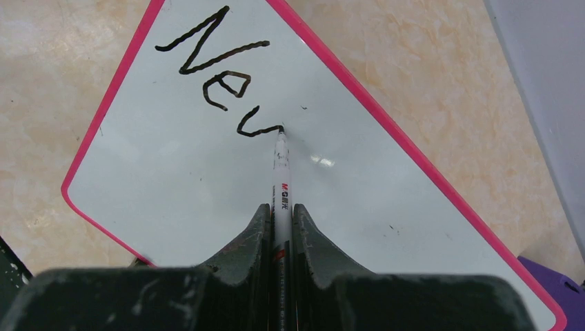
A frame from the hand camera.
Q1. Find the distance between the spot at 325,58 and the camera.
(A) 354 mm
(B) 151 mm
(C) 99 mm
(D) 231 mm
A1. B

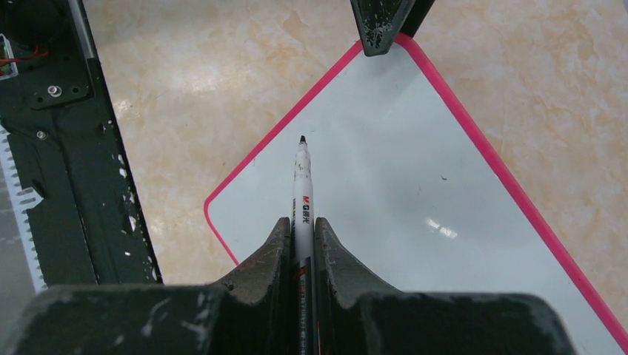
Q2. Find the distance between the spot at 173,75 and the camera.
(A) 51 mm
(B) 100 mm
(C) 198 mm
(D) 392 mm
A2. D

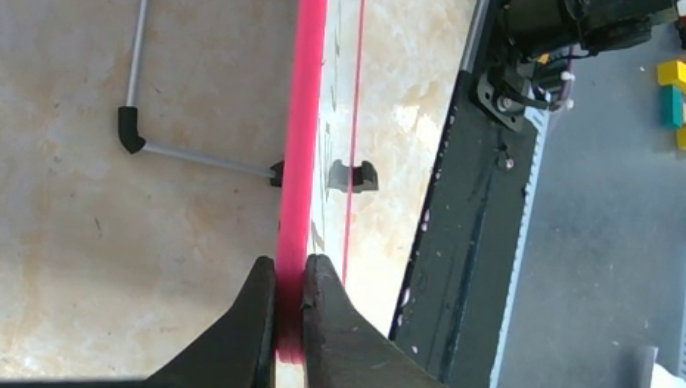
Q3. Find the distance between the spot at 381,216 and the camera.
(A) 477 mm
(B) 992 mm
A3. A

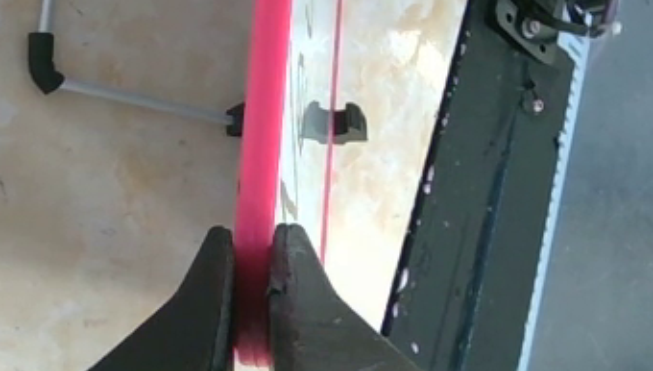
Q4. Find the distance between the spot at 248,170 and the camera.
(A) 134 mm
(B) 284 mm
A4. A

